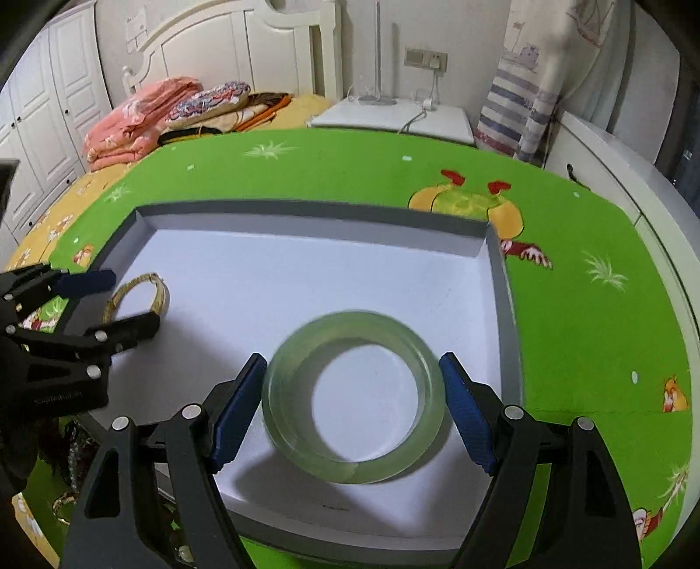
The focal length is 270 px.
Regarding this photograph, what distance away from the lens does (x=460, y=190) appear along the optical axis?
22.2 cm

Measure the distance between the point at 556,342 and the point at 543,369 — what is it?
0.023m

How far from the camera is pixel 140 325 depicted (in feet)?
0.413

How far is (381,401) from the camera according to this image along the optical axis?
11.8cm

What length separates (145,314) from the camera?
13.1 cm

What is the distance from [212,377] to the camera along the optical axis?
12.6 cm

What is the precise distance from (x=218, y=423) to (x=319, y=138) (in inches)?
12.91

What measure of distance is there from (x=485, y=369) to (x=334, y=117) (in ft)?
3.030

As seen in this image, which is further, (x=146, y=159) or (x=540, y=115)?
(x=540, y=115)

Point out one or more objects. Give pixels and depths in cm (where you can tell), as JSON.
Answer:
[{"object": "white nightstand", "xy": [394, 114], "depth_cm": 78.8}, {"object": "green cloth", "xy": [591, 328]}, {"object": "thick pale green jade bangle", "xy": [431, 385]}]

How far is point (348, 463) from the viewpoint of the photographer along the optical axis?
0.086m

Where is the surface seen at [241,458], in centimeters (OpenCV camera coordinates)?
(-5.2, 8.0, 10.2)

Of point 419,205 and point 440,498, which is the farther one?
point 419,205

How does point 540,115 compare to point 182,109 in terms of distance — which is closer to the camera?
point 540,115

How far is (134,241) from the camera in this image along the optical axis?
0.185m

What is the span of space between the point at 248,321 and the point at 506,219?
8.32 inches

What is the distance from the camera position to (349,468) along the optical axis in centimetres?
8.5

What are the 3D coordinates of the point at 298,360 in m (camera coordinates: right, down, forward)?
(-0.025, 0.034, 0.124)
